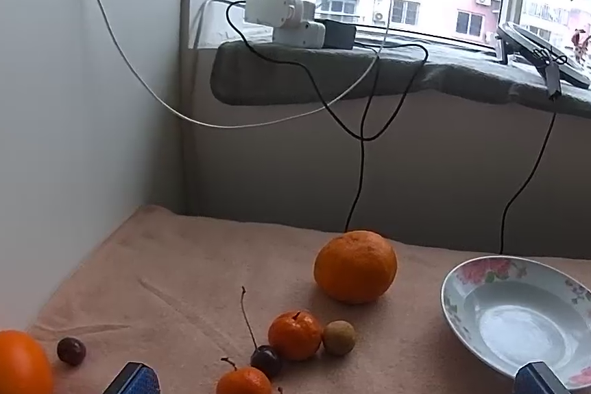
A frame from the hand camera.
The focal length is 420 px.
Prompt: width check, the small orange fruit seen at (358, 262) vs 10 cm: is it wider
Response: nope

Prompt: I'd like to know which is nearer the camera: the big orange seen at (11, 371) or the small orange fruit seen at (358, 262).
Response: big orange

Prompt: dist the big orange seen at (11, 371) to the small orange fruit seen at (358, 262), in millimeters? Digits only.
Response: 283

